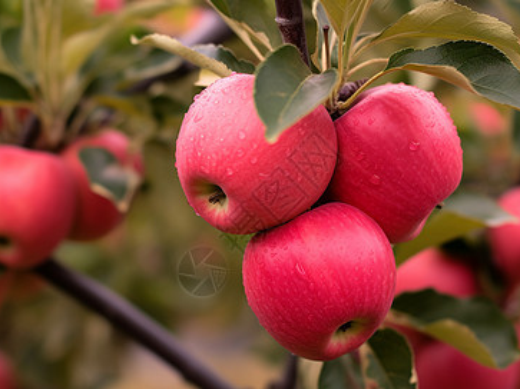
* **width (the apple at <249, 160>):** 7.4cm.
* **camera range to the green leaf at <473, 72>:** 52.2cm.
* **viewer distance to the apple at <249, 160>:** 50.2cm.
